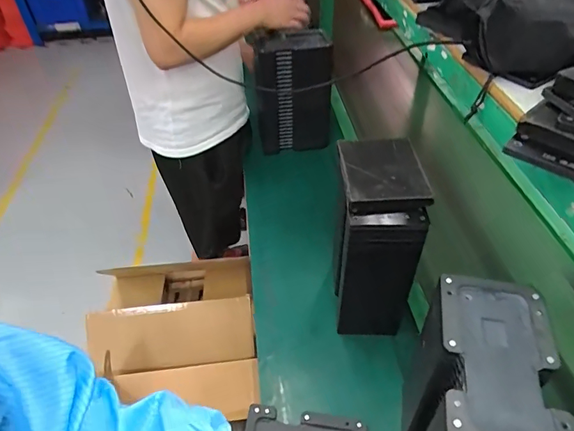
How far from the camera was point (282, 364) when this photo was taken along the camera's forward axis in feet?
2.668

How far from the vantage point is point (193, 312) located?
1129mm

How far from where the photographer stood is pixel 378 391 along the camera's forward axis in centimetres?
73.6

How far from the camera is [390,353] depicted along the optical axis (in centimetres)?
76.5

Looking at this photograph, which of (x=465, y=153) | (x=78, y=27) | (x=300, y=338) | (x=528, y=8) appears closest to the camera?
(x=528, y=8)

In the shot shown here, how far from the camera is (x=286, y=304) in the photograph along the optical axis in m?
0.890

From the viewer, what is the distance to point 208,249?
143.4 cm

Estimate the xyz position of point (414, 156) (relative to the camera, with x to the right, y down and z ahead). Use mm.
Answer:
(206, -95, 675)

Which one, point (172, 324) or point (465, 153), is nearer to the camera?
point (172, 324)

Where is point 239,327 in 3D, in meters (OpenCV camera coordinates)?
(-0.126, 0.295, 1.103)

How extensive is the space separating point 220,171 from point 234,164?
5.8cm

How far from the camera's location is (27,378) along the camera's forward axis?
34.7cm

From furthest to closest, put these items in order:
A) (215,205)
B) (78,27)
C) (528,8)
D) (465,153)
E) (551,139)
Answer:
(78,27)
(465,153)
(215,205)
(528,8)
(551,139)

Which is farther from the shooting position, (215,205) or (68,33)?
(68,33)

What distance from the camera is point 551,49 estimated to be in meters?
0.503

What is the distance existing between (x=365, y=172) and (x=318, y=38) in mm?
625

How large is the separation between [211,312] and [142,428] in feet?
2.615

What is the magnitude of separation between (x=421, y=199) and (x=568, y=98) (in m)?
0.222

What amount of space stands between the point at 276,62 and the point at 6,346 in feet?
3.242

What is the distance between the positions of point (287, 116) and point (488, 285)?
85.0 cm

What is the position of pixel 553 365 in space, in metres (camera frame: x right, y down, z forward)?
(0.269, 0.152, 0.422)

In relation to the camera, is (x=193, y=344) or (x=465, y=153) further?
(x=465, y=153)

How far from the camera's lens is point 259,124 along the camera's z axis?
1.212 meters
